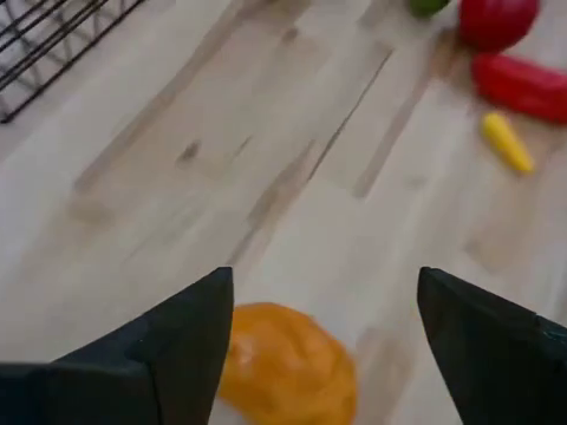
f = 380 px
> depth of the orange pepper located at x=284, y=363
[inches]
about 7.7 inches
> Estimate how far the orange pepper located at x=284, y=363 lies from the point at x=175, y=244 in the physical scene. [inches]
about 4.4 inches
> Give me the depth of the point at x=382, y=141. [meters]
about 0.319 meters
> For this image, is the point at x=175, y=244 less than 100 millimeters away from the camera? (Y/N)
N
